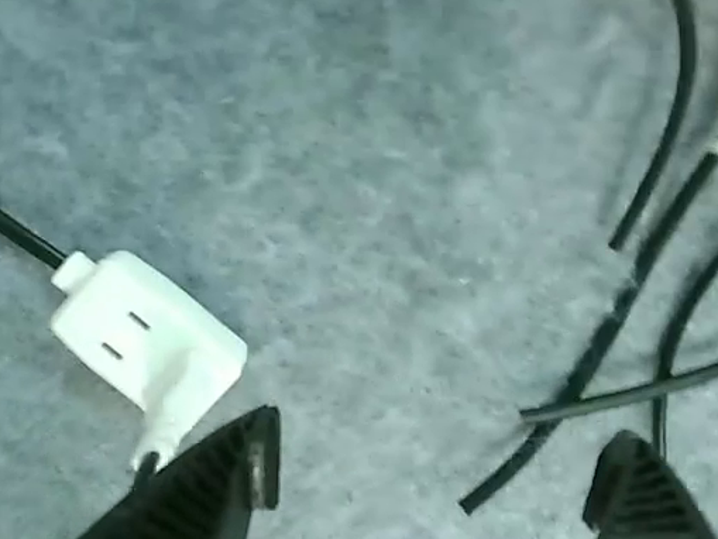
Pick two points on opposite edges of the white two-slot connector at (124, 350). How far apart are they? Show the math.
Actual size: about 4.8 cm
Edge pixels: (65, 301), (202, 416)
Size in pixels = sqrt((202 - 65)^2 + (416 - 301)^2) = 179 px
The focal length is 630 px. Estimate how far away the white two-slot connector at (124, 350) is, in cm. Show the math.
Distance from the camera = focal length * actual size / size in pixels = 630 * 4.8 / 179 = 16.9 cm
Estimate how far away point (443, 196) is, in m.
0.182
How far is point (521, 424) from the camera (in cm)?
20.4
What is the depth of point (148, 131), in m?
0.174
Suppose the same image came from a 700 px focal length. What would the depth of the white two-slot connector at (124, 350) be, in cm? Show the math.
Distance from the camera = focal length * actual size / size in pixels = 700 * 4.8 / 179 = 18.8 cm
